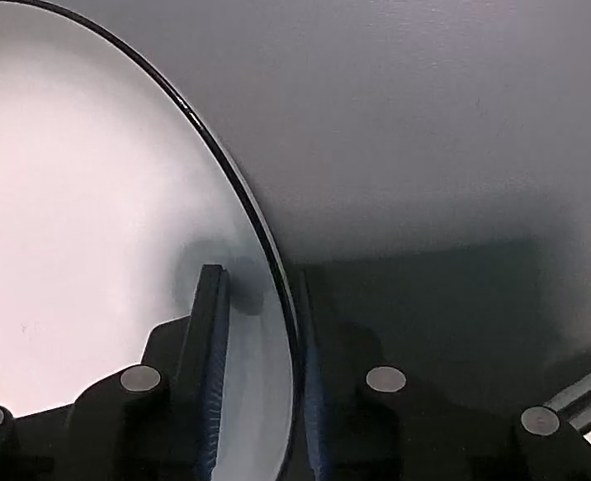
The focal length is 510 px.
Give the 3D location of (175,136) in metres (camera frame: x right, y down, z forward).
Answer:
(-0.026, -0.022, 0.108)

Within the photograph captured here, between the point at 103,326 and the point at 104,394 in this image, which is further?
the point at 103,326

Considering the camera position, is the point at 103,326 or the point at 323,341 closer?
the point at 323,341

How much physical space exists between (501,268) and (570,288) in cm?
2.0

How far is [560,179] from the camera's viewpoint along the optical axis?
0.351 feet

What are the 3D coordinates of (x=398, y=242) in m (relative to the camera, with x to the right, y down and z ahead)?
(0.024, 0.001, 0.119)

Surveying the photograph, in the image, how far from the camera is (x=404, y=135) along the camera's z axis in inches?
4.42

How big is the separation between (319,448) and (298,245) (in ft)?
0.195

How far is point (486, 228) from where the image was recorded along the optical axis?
11.4 cm

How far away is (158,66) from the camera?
0.121m

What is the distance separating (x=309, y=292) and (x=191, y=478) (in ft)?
0.162

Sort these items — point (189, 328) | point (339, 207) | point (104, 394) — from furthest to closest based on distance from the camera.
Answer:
1. point (339, 207)
2. point (189, 328)
3. point (104, 394)

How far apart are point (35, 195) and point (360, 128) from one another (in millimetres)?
88

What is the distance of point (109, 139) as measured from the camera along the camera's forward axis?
4.51 inches

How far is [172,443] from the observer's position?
7.1 centimetres

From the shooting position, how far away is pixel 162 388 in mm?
78

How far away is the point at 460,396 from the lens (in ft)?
0.412

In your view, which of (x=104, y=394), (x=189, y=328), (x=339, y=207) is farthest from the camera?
(x=339, y=207)

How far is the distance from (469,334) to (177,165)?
0.081 m

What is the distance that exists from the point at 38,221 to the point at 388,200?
9.4 cm

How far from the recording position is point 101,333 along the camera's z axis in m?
0.135

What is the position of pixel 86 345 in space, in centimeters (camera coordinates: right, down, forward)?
(-5.9, 3.2, 13.8)

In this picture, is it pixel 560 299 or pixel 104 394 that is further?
pixel 560 299
